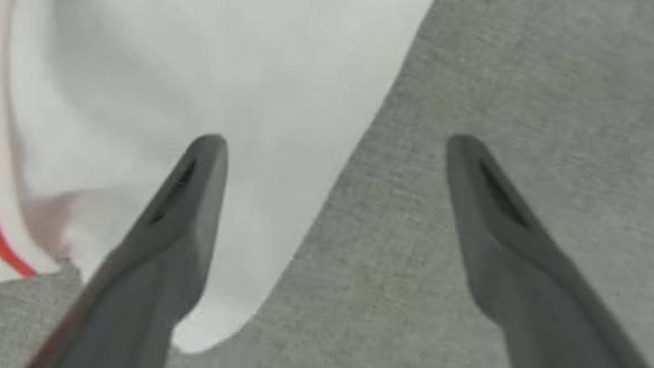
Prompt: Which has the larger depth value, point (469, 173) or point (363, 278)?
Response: It's point (363, 278).

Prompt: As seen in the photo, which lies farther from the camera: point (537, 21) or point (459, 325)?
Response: I think point (459, 325).

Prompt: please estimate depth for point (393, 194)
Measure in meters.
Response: It's 0.154 meters away.

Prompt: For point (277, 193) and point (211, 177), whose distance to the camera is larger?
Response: Point (277, 193) is the farther one.

